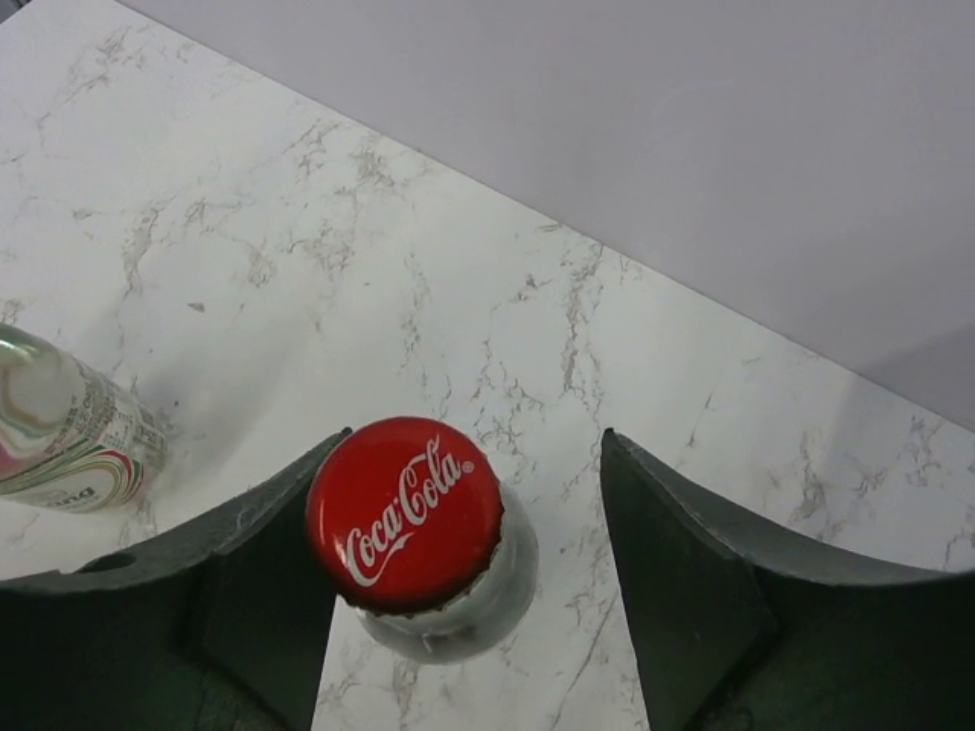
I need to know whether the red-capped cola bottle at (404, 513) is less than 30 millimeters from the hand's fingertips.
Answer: no
